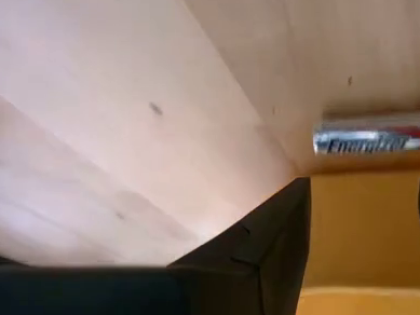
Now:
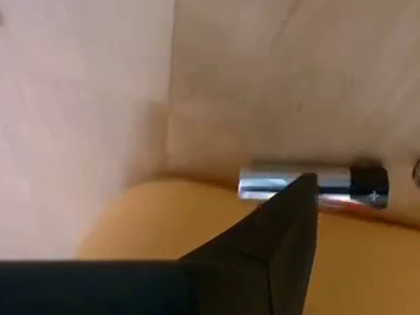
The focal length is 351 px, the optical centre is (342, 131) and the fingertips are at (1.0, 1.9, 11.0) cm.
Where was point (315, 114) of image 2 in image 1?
[364, 81]
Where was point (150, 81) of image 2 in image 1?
[245, 112]
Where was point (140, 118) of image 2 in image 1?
[257, 138]
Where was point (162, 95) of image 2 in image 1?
[258, 119]
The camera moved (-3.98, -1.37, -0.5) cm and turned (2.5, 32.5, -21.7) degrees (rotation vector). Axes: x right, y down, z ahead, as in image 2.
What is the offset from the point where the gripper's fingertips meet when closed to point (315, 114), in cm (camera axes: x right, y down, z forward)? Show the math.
In image 1: (364, 81)
Lens distortion: small
Corrected for the turn = (364, 81) rotated by (-2.5, -32.5, 21.7) degrees = (172, 63)
Parallax in x = 172 - 315 = -143 px
Pixels from centre = 172 - 342 = -170 px
Depth = (focal length * move right - pixels from centre * move ahead) / parallax = (351 * (-3.98) - (-170) * (-0.5)) / (-143) = (-1396.98 - 85) / (-143) = -1481.98 / (-143) = 10.4 cm
Right of the camera = (x - centre x) * depth / focal length = (315 - 342) * 10.4 / 351 = -0.8 cm
Down from the camera = (y - centre y) * depth / focal length = (114 - 131) * 10.4 / 351 = -0.5 cm
Offset = (right, down, depth) - fingertips = (-0.8, -0.5, 10.4) - (1.0, 1.9, 11.0) = (-1.8, -2.4, -0.6) cm
If I closed now, would that point be between the fingertips? no
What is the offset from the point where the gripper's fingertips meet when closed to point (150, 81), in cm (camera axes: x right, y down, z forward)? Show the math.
In image 1: (245, 112)
Lens distortion: small
Corrected for the turn = (245, 112) rotated by (-2.5, -32.5, 21.7) degrees = (-18, 25)
Parallax in x = -18 - 150 = -168 px
Pixels from centre = -18 - 342 = -360 px
Depth = (focal length * move right - pixels from centre * move ahead) / parallax = (351 * (-3.98) - (-360) * (-0.5)) / (-168) = (-1396.98 - 180) / (-168) = -1576.98 / (-168) = 9.4 cm
Right of the camera = (x - centre x) * depth / focal length = (150 - 342) * 9.4 / 351 = -5.1 cm
Down from the camera = (y - centre y) * depth / focal length = (81 - 131) * 9.4 / 351 = -1.3 cm
Offset = (right, down, depth) - fingertips = (-5.1, -1.3, 9.4) - (1.0, 1.9, 11.0) = (-6.1, -3.2, -1.6) cm
If I closed now, would that point be between the fingertips? no
